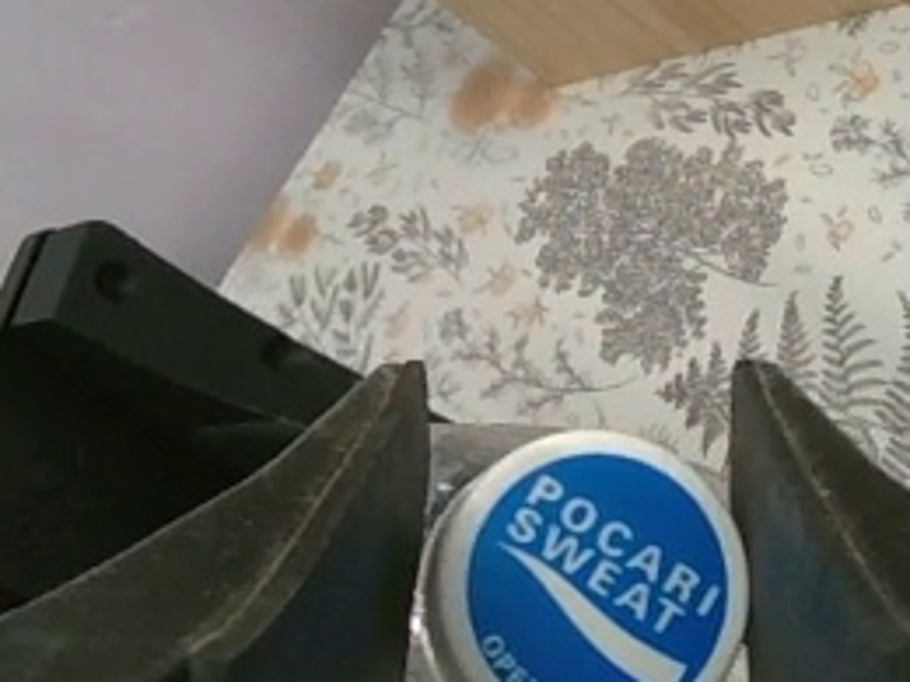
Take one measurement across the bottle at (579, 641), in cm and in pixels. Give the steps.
True span ≈ 3.0 cm
Opposite edges: (411, 622), (737, 659)
Span in pixels = sqrt((737 - 411)^2 + (659 - 622)^2) = 328 px
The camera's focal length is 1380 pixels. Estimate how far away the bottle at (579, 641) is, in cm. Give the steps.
Distance = focal length * true span / span in pixels = 1380 * 3.0 / 328 = 12.6 cm
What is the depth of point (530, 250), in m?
0.646
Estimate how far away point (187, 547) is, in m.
0.094
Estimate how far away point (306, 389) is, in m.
0.253
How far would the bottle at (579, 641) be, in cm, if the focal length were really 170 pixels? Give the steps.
Distance = focal length * true span / span in pixels = 170 * 3.0 / 328 = 1.6 cm
